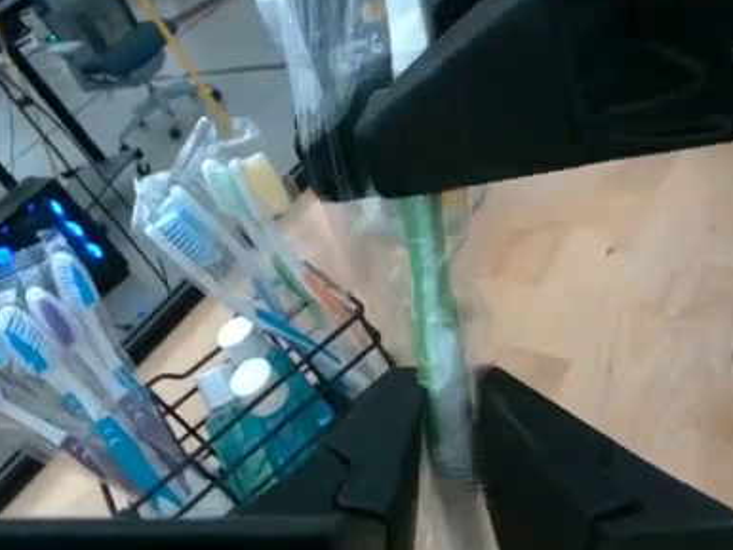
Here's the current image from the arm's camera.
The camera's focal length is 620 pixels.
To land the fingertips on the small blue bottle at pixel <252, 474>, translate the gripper 79 millimeters left, 145 millimeters down and 164 millimeters forward.
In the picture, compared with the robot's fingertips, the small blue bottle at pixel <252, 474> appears lower.
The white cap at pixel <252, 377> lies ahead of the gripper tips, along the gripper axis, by 171 millimeters.
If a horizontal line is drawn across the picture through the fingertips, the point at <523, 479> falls below it.
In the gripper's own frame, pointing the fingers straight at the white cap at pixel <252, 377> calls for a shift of 76 millimeters left and 93 millimeters down.
